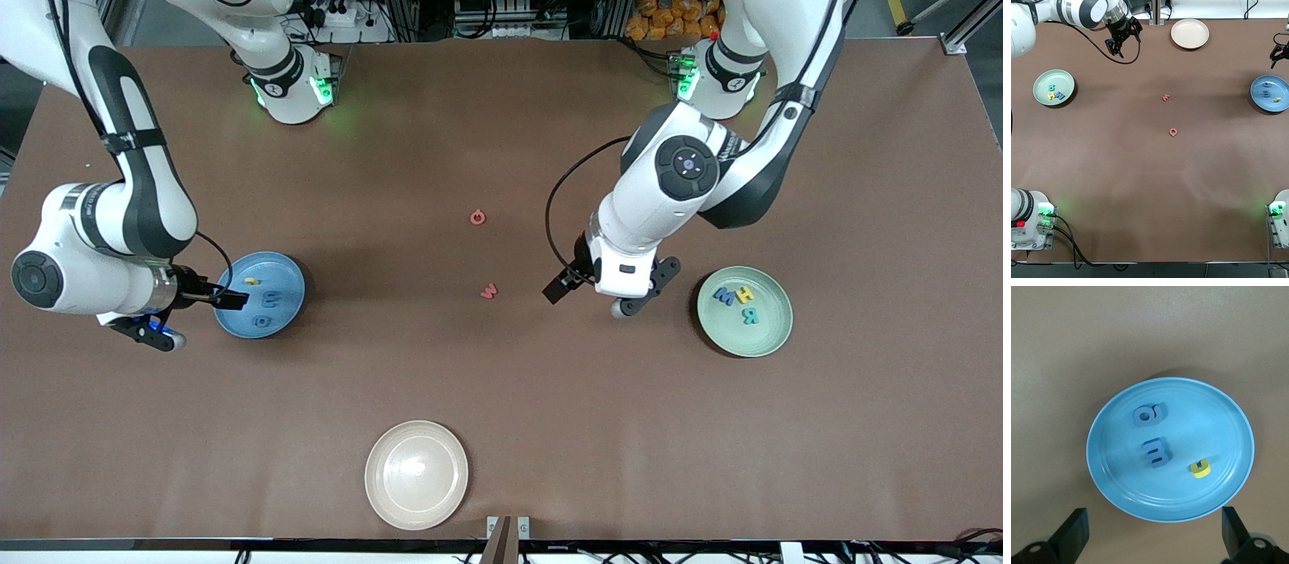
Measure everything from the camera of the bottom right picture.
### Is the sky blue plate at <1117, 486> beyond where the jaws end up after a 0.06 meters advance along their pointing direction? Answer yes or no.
yes

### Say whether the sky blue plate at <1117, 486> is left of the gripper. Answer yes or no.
yes

